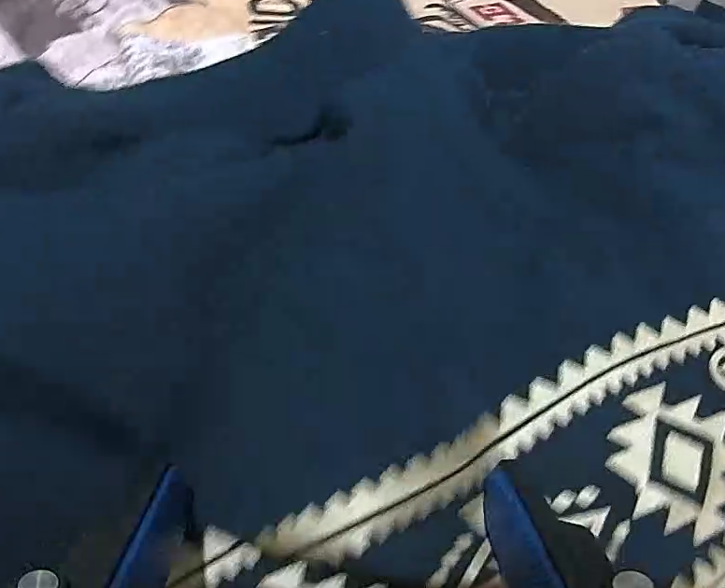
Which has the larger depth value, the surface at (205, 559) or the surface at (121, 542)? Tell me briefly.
The surface at (205, 559), by depth.
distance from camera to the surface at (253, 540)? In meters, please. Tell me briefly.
About 0.102 metres.
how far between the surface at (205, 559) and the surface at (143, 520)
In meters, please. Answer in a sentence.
My estimate is 0.023 metres.
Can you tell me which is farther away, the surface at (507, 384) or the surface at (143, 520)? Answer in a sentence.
I think the surface at (507, 384).
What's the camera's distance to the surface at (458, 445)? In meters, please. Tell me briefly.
Around 0.112 metres.
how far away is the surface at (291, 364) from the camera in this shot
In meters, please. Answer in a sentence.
The depth is 0.122 metres.
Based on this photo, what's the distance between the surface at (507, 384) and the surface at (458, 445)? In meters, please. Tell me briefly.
Around 0.018 metres, point to point.
